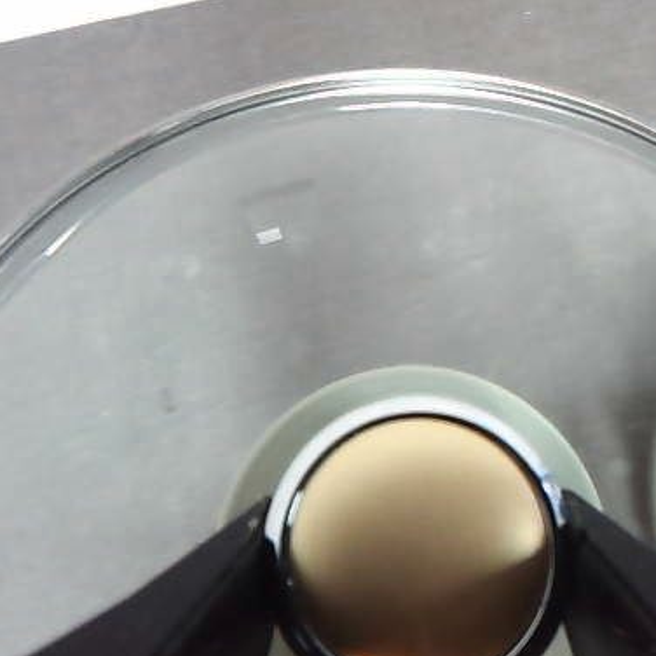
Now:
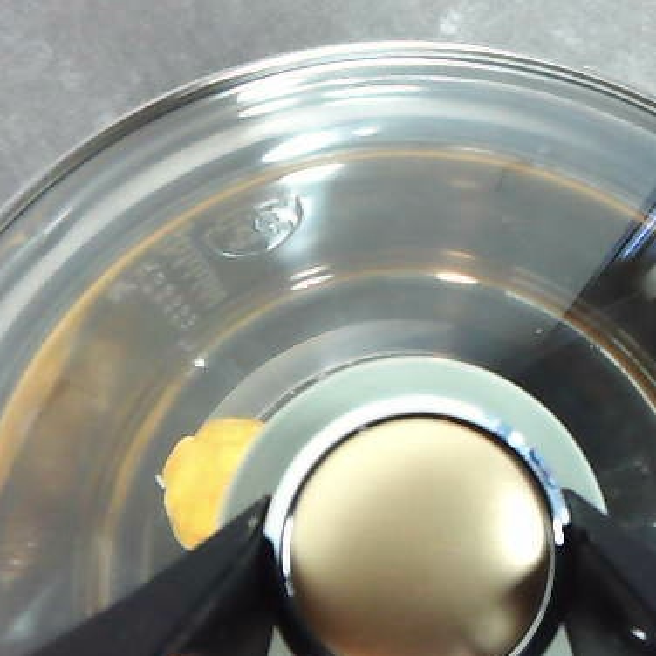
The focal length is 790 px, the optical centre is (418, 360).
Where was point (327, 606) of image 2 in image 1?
moved
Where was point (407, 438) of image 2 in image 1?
moved
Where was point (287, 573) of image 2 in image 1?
moved
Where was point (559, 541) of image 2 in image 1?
moved
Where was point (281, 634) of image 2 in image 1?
moved
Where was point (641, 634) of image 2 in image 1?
on the gripper
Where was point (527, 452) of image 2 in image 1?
moved
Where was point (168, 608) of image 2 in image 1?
on the gripper
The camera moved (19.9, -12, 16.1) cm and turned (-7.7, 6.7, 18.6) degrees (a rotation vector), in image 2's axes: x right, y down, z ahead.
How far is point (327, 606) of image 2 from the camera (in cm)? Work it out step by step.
Same point in image 1: it moved, so can't triangulate
Estimated depth ~ 11.5 cm
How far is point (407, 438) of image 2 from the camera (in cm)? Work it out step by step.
Same point in image 1: it moved, so can't triangulate
Estimated depth ~ 11.9 cm
